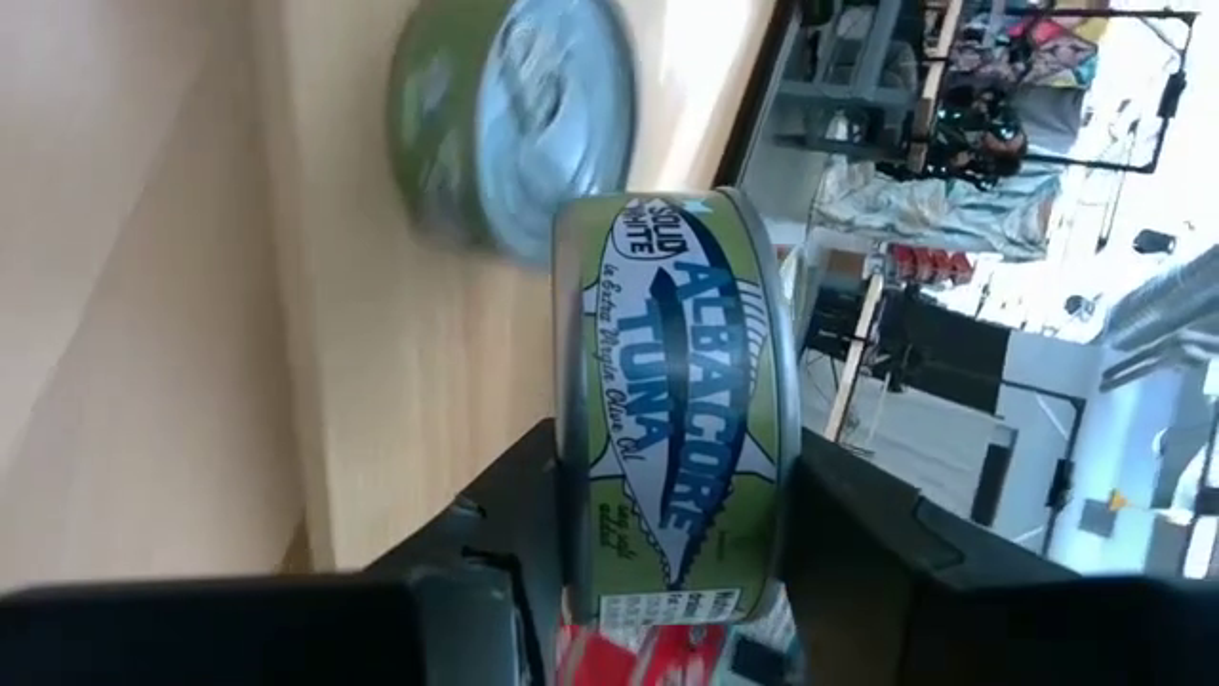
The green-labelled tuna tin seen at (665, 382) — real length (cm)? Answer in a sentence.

In real life, the green-labelled tuna tin seen at (665, 382) is about 6.7 centimetres long.

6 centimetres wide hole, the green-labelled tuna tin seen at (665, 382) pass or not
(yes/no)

Yes

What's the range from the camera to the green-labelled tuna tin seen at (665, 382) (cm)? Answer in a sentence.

The green-labelled tuna tin seen at (665, 382) is at a depth of 8.6 centimetres.

